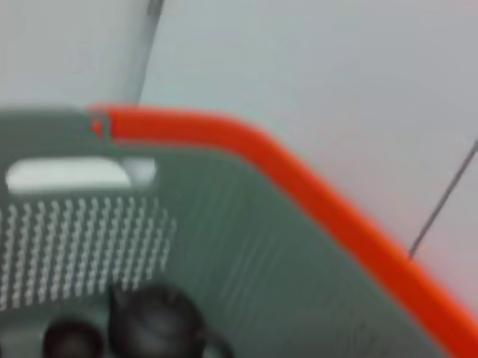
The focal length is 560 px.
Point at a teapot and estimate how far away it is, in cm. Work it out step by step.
Location: (160, 337)
Edges: (108, 332), (210, 330)
Apparent size = √((210 − 108)² + (332 − 330)²) = 102 px
Physical size ≈ 8.2 cm
Distance = focal length × physical size / apparent size = 560 × 8.2 / 102 = 45.0 cm
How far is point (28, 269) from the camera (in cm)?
41.5
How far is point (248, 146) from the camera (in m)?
0.421
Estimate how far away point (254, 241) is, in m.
0.429
